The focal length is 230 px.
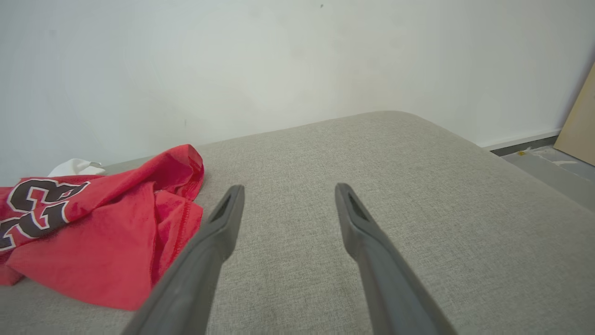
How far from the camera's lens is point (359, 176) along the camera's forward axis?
0.28 meters

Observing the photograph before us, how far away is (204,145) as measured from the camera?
42.9cm

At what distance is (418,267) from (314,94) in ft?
1.71

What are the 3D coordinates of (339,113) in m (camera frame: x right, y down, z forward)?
(0.113, -0.200, 0.630)

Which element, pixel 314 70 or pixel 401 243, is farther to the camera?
pixel 314 70

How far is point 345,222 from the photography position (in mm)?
93

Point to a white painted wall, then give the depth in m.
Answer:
(279,56), 0.538 m

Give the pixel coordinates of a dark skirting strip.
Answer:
(520, 146)

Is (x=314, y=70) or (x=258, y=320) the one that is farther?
(x=314, y=70)

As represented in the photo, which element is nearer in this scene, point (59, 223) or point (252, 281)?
point (252, 281)

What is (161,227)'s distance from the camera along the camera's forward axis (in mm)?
204

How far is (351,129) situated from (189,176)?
27.4cm

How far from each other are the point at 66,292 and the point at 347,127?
0.42 m

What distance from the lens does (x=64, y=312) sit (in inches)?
6.93

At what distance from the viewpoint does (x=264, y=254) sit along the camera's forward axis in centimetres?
20.1

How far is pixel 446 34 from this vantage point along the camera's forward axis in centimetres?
56.4

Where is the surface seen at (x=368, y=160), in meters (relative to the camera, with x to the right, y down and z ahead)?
(0.094, -0.034, 0.304)

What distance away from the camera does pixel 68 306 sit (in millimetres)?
180

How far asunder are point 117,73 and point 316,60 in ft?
1.51

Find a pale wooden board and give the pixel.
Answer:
(578, 125)
